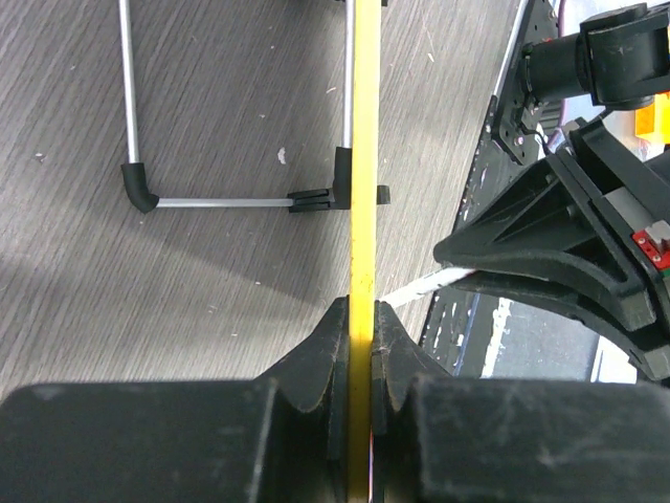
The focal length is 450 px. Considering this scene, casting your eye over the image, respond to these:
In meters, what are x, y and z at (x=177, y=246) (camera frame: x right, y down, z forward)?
(-0.086, -0.003, 0.256)

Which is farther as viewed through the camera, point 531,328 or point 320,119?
point 531,328

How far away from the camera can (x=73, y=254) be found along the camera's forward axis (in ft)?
0.737

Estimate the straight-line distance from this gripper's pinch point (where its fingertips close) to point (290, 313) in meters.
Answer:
0.163

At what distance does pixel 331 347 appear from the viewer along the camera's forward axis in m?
0.100

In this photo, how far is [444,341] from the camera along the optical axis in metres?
0.418

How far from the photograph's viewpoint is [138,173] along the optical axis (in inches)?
9.36

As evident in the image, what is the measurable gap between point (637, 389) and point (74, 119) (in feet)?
0.821

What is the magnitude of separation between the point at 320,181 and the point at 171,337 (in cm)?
14.0

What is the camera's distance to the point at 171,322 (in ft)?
0.837

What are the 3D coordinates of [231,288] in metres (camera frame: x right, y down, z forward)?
(-0.062, 0.023, 0.278)

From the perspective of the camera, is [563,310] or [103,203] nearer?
[563,310]

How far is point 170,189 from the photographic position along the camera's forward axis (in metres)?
0.252

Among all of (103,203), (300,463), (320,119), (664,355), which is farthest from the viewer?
(320,119)

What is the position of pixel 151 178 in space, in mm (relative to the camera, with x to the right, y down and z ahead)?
(-97, -38, 246)

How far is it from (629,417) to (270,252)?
27.1 centimetres

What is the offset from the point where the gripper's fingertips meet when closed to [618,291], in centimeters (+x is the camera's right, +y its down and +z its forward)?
(8.9, -0.5, -0.1)

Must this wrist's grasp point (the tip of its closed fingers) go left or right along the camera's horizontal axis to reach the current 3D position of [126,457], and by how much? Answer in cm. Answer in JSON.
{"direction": "left", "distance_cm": 2.2}

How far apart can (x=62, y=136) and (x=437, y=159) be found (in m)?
0.287

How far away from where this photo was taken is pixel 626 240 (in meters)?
0.155

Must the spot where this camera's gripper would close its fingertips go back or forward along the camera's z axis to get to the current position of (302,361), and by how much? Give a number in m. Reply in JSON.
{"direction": "back", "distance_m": 0.057}

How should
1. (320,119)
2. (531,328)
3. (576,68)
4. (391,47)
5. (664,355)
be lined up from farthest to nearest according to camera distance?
(531,328), (576,68), (391,47), (320,119), (664,355)

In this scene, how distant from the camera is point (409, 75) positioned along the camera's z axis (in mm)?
374

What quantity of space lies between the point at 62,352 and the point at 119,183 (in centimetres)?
8.6

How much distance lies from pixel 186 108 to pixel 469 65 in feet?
0.954

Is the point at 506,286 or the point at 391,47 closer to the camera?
the point at 506,286

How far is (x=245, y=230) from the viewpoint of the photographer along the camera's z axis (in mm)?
282
